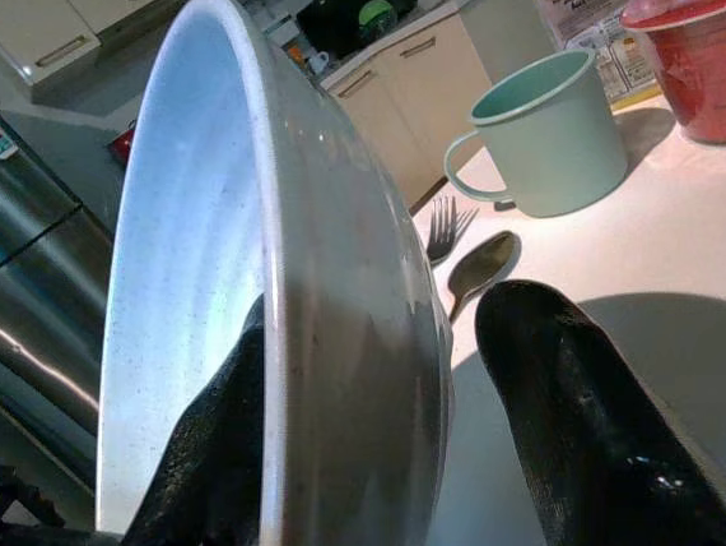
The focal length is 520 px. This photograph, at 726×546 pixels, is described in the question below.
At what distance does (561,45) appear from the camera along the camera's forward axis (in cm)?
39.4

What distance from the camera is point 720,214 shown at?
254 millimetres

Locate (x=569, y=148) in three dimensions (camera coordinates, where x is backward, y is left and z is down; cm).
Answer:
(-30.6, -12.6, -7.6)

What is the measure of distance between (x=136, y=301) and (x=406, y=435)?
0.488 feet

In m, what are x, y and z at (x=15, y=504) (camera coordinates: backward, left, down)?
(-0.179, 0.121, 0.081)

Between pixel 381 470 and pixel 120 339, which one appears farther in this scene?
pixel 120 339

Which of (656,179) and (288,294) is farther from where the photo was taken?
(656,179)

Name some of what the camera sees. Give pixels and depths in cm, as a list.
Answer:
- mint mug (548, 139): 30.4 cm
- spoon (478, 267): 34.0 cm
- bowl (192, 260): 18.8 cm

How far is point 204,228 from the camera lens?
181mm

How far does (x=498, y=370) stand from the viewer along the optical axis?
0.09 meters

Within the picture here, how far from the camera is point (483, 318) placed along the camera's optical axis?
90 mm

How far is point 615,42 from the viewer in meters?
0.37

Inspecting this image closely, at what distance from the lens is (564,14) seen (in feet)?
1.24

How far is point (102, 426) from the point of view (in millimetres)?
183

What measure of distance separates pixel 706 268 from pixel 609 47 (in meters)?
0.22

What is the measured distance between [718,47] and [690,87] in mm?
31

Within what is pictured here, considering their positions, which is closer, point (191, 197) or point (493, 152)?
point (191, 197)

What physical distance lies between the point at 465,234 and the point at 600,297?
14.7cm
